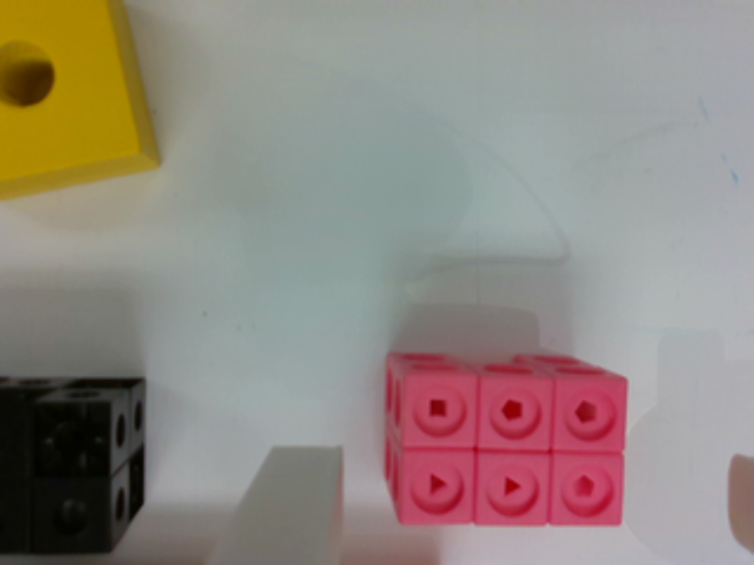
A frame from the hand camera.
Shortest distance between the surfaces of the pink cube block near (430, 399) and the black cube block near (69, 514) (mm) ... 70mm
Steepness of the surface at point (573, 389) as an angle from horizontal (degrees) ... 6 deg
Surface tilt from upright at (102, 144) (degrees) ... 88 deg
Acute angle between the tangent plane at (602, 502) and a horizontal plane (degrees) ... 18 deg
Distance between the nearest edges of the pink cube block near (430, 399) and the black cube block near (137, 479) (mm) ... 71mm
